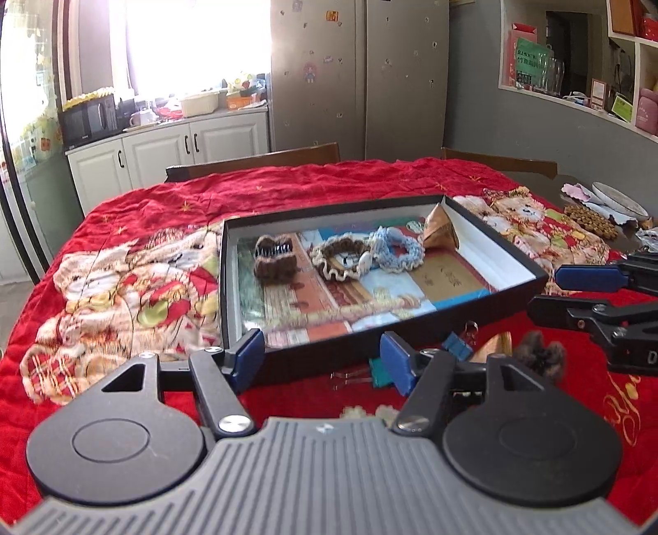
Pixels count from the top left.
[request] Is the spot at pixel column 214, row 319 in excess of 0.4 metres from the lens?
[reply] no
[request] Work out which of the spot at pixel column 515, row 33 and the spot at pixel column 240, row 134 is closer to the camera.
[reply] the spot at pixel column 515, row 33
[request] The spot at pixel column 364, row 114: less than 0.82 metres from camera?
[reply] no
[request] Can you measure the spot at pixel column 270, row 291 to the spot at pixel column 364, row 114?
[reply] 1.316 metres
[request] depth check: the spot at pixel column 270, row 291 vs the spot at pixel column 126, row 198, which is farther
[reply] the spot at pixel column 126, row 198
[request] what is distance of the spot at pixel column 536, row 143 to the camera
[reply] 0.970 metres
[request] From the spot at pixel column 126, row 198, how far is the spot at pixel column 214, row 319?
[reply] 0.425 metres
[request] If I drew a straight line from the spot at pixel column 240, row 134 to the spot at pixel column 515, row 33, how long would it be?
[reply] 1.544 metres
